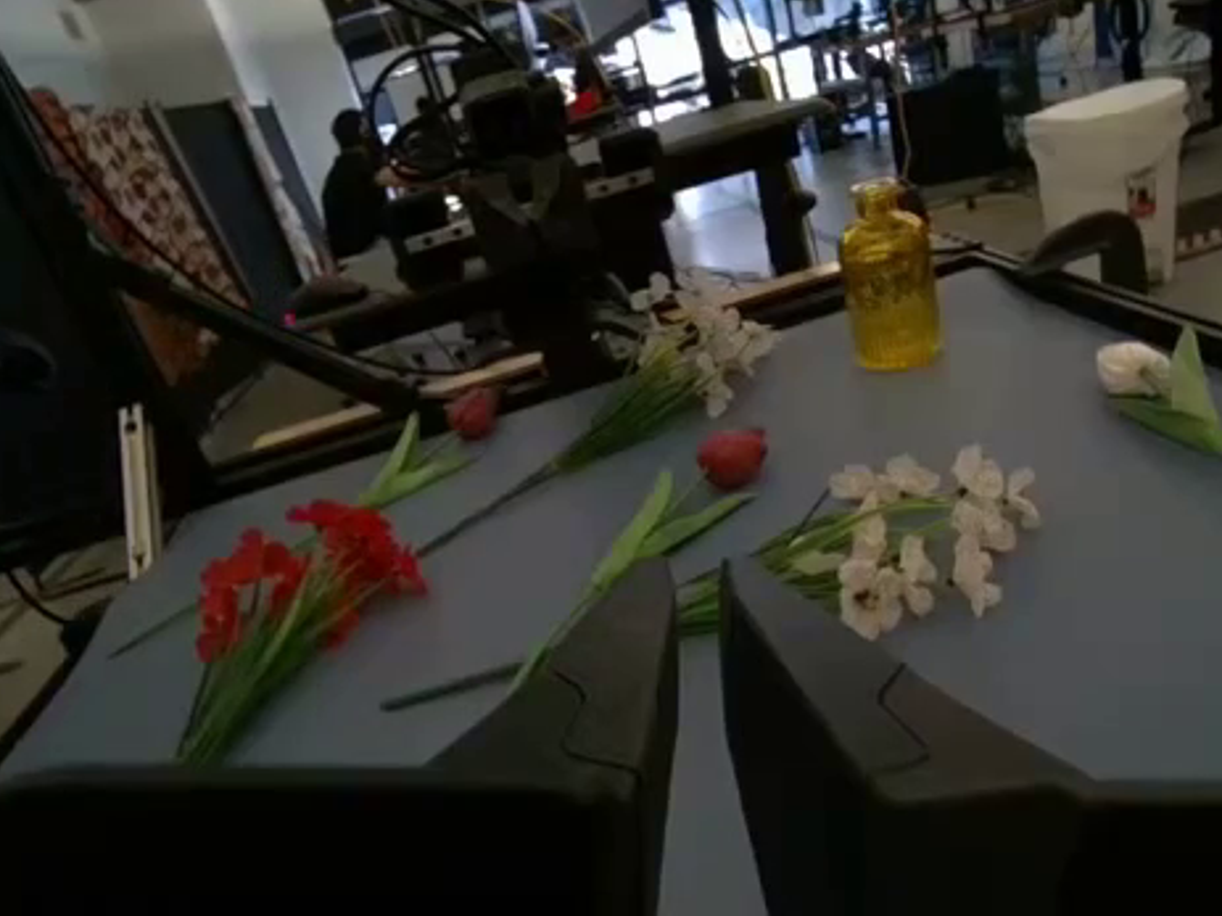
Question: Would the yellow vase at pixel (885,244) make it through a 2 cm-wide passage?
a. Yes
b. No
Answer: b.

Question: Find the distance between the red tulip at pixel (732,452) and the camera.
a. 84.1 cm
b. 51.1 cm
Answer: b.

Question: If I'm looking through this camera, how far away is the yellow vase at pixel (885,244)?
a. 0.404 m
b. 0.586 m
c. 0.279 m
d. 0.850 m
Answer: b.

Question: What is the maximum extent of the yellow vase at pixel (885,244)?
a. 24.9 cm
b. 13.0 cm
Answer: b.

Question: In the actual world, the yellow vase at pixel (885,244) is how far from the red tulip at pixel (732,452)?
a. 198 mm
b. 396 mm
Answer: a.

